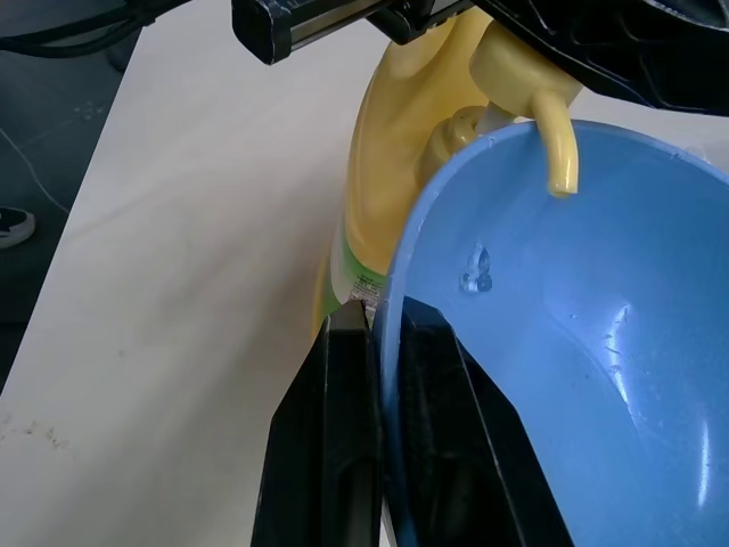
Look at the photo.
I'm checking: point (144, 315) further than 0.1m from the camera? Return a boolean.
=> true
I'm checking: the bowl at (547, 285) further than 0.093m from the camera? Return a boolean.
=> true
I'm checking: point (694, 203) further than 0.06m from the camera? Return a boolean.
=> true
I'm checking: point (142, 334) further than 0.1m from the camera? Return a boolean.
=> true
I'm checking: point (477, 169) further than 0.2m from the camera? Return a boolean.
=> false
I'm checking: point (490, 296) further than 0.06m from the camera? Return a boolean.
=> true
